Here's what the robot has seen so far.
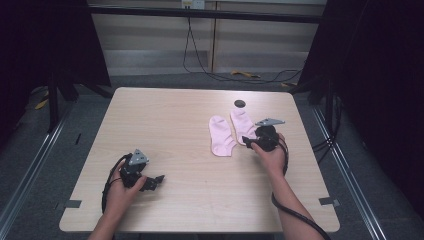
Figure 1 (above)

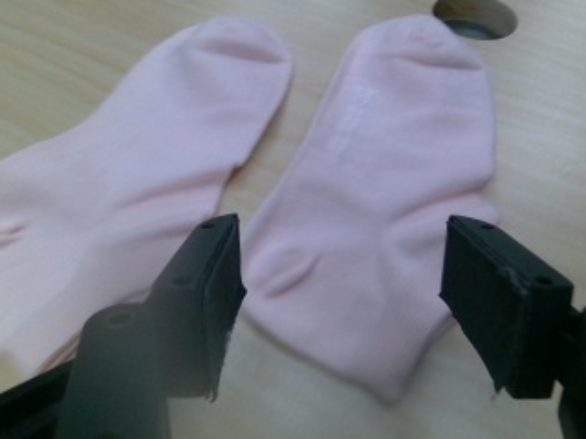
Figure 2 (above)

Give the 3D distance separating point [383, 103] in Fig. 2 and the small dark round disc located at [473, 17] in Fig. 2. Approx. 4.4 inches
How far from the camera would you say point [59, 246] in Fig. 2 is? Approx. 5.9 inches
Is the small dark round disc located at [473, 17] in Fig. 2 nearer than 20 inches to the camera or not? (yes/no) Yes
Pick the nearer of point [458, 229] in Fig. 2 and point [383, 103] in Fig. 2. Point [458, 229] in Fig. 2
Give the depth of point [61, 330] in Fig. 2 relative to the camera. Approx. 5.2 inches
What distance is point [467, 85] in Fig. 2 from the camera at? Approx. 7.6 inches
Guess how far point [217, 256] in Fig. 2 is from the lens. Approx. 3.2 inches
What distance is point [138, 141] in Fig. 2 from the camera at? Approx. 7.0 inches
